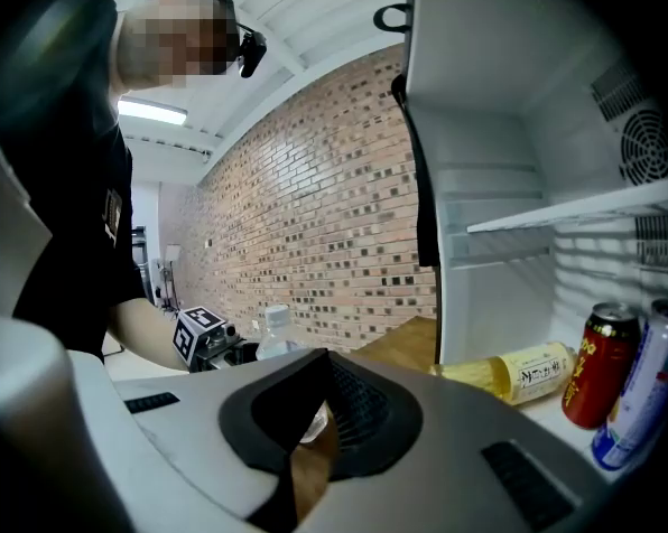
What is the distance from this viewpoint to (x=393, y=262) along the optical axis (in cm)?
97.2

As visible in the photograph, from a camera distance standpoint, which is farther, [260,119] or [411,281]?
[260,119]

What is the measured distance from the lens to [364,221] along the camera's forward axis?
1.03m

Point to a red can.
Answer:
[602, 365]

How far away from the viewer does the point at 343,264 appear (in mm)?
1156

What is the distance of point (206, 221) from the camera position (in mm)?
2262

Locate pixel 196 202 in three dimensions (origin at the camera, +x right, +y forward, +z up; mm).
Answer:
(-2476, 2453, 1169)

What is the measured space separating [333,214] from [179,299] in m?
5.33

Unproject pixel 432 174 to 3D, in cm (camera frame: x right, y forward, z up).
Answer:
(12.9, 18.9, 12.2)

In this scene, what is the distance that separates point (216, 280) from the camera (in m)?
2.30

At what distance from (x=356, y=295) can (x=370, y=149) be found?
96.0 cm

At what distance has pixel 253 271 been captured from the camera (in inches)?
68.10

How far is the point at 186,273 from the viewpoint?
323.1cm

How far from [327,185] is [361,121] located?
50.6 cm

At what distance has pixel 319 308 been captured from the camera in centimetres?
131.8

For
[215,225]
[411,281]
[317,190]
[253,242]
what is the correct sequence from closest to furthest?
1. [411,281]
2. [317,190]
3. [253,242]
4. [215,225]

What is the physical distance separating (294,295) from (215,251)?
5.395 ft

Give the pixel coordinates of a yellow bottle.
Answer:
[513,374]

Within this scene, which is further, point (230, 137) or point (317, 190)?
point (230, 137)
